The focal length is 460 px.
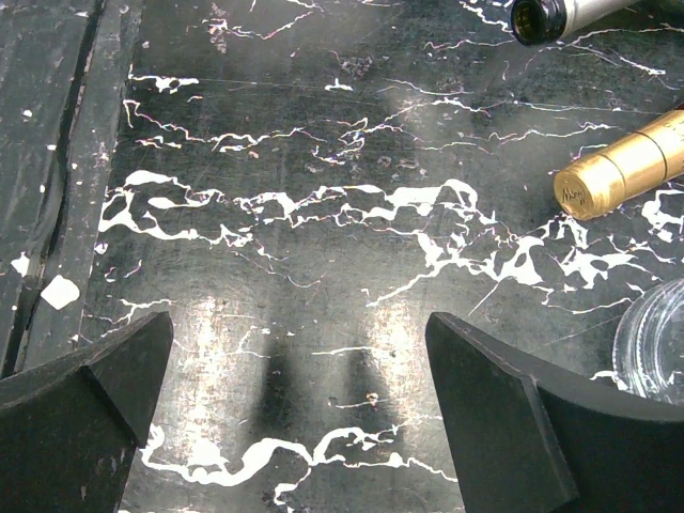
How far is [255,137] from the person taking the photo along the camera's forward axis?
27.4 cm

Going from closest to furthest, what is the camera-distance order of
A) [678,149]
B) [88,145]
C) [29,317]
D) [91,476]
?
[91,476] → [678,149] → [29,317] → [88,145]

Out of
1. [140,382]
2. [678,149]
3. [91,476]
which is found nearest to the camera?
[91,476]

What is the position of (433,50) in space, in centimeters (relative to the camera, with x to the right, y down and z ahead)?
(5.6, -12.8, 29.3)

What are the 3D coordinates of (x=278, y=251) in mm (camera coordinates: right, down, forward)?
(-36, -3, 259)

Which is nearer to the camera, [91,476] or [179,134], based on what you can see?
[91,476]

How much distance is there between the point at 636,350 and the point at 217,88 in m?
0.278

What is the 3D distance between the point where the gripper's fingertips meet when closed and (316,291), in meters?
0.106

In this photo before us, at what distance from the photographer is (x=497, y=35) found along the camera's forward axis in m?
0.297

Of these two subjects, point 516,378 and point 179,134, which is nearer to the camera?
point 516,378

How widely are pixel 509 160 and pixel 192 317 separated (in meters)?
0.202

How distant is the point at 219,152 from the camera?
271mm

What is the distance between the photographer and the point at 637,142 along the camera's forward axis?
223 mm

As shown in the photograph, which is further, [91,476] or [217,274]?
[217,274]

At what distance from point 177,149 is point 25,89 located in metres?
0.113

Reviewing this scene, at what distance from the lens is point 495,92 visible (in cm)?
28.8

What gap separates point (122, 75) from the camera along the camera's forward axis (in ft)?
0.937

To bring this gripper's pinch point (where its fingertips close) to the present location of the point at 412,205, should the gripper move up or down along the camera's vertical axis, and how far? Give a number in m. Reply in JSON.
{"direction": "up", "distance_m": 0.049}

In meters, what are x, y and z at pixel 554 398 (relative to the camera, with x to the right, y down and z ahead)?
(0.035, 0.023, 0.079)

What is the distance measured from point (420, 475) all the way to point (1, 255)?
0.264 metres

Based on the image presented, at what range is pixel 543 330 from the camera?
0.839 feet

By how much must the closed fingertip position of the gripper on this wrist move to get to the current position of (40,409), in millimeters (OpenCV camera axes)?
(-36, 5, -76)

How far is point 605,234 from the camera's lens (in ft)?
0.886

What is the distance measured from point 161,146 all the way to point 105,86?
0.064 metres

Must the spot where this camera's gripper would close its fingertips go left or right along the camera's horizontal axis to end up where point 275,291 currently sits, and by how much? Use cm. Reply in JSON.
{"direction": "left", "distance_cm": 2.3}

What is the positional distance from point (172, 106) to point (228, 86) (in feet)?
0.119

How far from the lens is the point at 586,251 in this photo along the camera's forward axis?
26.7 cm
